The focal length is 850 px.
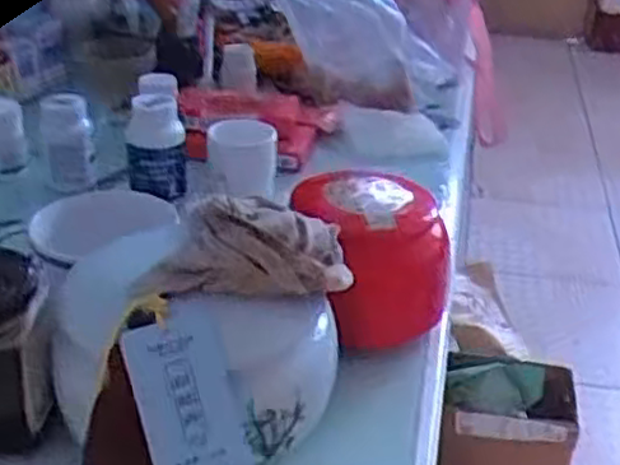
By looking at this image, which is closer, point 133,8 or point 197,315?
point 197,315

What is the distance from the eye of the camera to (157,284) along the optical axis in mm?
495

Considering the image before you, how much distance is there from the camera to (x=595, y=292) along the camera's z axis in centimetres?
141.1

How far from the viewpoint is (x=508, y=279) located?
138.1 cm

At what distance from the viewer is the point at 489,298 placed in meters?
1.215

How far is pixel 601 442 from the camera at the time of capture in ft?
3.726

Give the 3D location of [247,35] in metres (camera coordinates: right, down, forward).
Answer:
(-0.073, -0.234, 1.017)

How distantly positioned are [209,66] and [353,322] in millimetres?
550

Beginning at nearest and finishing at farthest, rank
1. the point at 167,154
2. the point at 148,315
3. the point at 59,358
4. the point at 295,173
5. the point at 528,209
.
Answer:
the point at 148,315, the point at 59,358, the point at 167,154, the point at 295,173, the point at 528,209

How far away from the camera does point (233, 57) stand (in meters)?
1.001

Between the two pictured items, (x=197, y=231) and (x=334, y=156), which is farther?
(x=334, y=156)

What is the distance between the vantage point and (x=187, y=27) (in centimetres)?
100.5

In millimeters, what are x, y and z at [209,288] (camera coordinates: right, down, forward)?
(-57, 32, 489)

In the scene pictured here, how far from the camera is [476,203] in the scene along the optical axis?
1597 mm

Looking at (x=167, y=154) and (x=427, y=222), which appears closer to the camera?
(x=427, y=222)

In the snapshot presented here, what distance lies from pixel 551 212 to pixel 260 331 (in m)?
1.255

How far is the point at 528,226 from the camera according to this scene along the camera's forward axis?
5.131ft

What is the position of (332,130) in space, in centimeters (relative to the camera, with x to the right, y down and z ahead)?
(2.6, -11.3, 94.6)

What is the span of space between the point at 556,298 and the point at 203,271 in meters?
1.002

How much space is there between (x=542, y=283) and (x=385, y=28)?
0.629 metres

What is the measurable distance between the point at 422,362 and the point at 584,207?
115.9 cm

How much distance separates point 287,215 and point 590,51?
6.305 ft

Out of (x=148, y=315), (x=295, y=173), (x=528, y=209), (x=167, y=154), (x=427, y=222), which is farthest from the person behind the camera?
(x=528, y=209)
